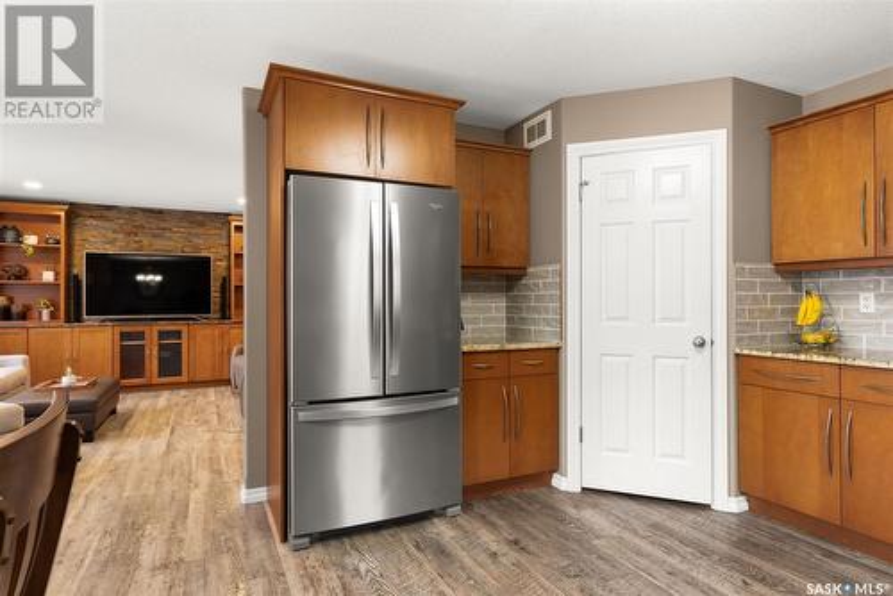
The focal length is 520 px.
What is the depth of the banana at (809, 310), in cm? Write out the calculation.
Edges: (809, 290), (809, 326)
Actual span ≈ 21.7 cm
Span in the image = 326 − 290 = 36 px
Depth = focal length × actual span ÷ span in the image = 520 × 21.7 ÷ 36 = 313.4 cm
